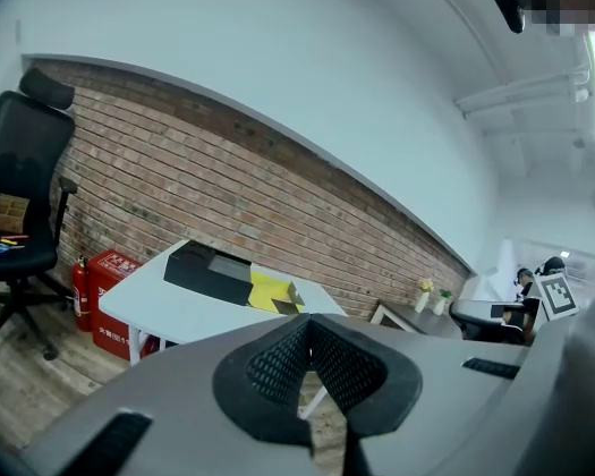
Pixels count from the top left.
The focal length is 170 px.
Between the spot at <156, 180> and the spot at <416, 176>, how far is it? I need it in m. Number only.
1.525
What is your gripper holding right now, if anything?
My gripper doesn't appear to be holding anything.
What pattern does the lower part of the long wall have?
A brick pattern.
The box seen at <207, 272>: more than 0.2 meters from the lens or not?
Yes.
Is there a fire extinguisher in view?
Yes, there is.
